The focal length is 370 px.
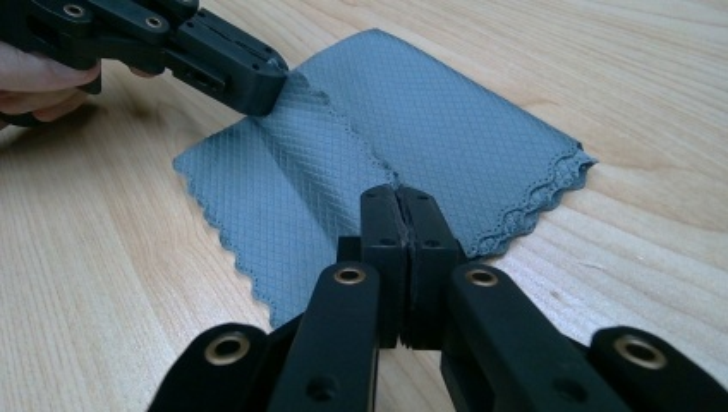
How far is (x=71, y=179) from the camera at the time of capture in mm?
183

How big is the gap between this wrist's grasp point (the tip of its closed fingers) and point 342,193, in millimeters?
20

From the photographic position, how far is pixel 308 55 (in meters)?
0.208

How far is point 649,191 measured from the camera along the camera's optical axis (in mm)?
130

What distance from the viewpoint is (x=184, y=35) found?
0.431ft

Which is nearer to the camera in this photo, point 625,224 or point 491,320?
point 491,320

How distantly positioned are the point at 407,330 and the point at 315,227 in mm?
62

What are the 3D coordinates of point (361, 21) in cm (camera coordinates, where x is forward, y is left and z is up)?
(21.8, 0.1, 10.8)

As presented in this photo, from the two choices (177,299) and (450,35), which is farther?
(450,35)

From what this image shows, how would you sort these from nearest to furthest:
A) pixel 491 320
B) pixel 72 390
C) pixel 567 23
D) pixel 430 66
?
pixel 491 320 < pixel 72 390 < pixel 430 66 < pixel 567 23

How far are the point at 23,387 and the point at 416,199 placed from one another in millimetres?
148

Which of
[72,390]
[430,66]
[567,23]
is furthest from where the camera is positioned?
[567,23]

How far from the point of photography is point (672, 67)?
0.160 metres

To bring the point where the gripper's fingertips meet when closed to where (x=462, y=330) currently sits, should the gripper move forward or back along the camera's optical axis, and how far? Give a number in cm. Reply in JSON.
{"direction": "back", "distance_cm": 4.8}

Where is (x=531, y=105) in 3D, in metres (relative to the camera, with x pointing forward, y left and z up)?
(0.161, -0.073, 0.043)

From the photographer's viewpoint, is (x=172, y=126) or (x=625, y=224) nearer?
(x=625, y=224)

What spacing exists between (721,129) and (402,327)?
14.9 centimetres

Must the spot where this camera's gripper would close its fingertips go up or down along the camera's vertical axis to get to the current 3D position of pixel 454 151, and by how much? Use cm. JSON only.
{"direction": "up", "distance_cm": 2.7}

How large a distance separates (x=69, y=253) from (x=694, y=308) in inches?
8.90

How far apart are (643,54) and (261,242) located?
0.612 ft

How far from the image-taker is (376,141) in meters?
0.147

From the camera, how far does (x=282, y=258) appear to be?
0.413 ft

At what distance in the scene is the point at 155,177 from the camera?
174 mm

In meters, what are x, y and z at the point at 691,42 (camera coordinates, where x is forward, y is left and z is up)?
(0.167, -0.147, 0.074)

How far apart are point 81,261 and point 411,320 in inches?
5.80

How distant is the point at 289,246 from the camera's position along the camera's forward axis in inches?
5.05

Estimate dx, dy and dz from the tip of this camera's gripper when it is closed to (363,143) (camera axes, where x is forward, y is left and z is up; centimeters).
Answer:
(2.1, 0.9, 2.9)
